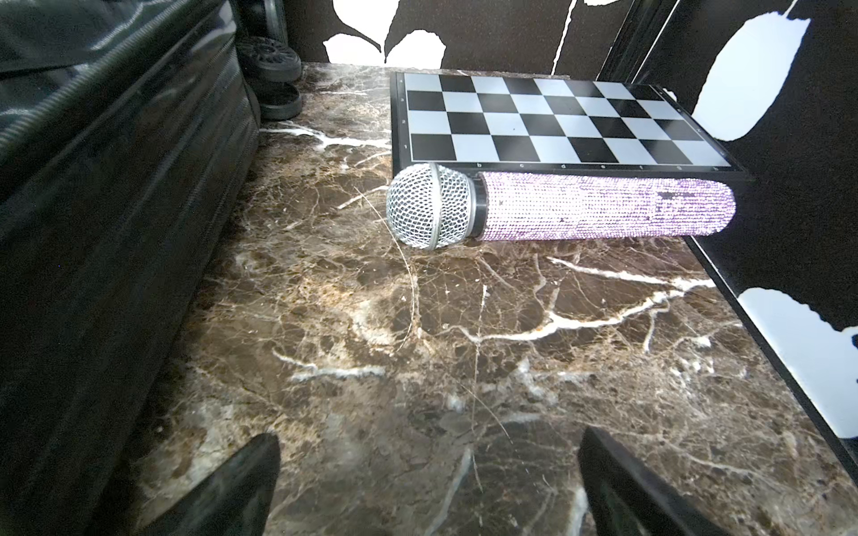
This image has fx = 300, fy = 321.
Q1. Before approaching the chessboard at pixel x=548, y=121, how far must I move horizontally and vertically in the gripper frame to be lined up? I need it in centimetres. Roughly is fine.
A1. Right: 10 centimetres; up: 8 centimetres.

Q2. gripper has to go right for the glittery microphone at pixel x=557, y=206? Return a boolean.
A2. True

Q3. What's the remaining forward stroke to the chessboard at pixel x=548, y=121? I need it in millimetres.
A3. 219 millimetres.

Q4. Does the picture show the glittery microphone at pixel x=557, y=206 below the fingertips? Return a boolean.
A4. False.

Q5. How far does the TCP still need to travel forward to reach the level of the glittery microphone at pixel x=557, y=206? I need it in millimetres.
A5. 123 millimetres.

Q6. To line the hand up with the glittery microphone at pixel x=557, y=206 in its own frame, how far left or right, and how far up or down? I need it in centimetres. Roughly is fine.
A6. Right: 8 centimetres; up: 4 centimetres.

